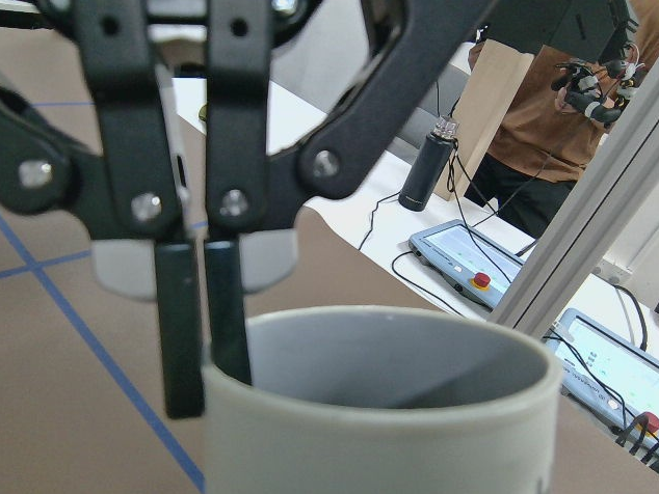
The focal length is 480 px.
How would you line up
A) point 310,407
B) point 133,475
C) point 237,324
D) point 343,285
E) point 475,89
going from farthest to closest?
1. point 475,89
2. point 343,285
3. point 133,475
4. point 237,324
5. point 310,407

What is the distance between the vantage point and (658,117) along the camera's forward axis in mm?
429

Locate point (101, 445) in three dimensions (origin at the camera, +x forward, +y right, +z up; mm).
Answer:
(382, -182, -159)

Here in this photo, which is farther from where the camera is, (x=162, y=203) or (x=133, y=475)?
(x=133, y=475)

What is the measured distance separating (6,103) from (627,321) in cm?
120.5

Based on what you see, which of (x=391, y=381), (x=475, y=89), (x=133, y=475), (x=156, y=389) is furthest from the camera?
(x=475, y=89)

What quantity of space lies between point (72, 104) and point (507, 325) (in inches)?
32.06

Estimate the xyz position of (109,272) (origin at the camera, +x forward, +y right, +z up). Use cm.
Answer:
(11.5, -5.3, -0.6)

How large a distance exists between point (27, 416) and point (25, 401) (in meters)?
0.016

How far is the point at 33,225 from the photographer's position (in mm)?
570

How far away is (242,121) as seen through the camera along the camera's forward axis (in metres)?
0.107

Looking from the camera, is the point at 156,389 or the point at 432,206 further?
the point at 432,206

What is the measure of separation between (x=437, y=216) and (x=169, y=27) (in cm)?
106.7

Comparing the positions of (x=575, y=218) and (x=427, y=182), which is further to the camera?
(x=427, y=182)

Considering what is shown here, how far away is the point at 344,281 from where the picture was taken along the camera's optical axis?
665 millimetres

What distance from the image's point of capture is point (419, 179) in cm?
109.0

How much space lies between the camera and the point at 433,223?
1098 millimetres

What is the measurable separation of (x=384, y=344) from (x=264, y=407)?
68 mm

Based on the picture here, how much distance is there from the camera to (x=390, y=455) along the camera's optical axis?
0.090 metres

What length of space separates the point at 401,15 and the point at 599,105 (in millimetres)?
1255

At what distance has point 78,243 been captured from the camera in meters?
0.568

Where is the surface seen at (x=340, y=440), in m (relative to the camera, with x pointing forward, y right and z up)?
(0.091, 0.002, -0.037)

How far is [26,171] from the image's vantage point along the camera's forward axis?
107mm
